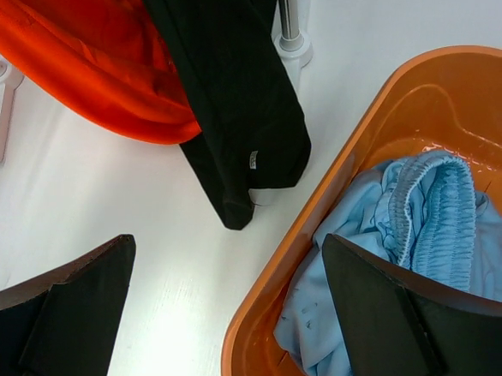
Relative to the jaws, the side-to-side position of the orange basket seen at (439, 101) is 22.3 centimetres right.
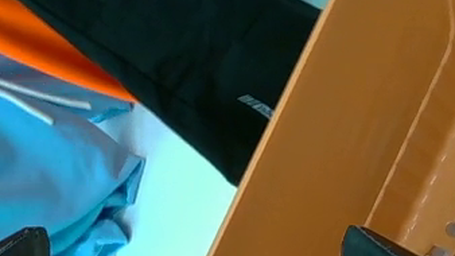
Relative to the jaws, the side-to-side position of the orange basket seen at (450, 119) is 16.9 centimetres right.
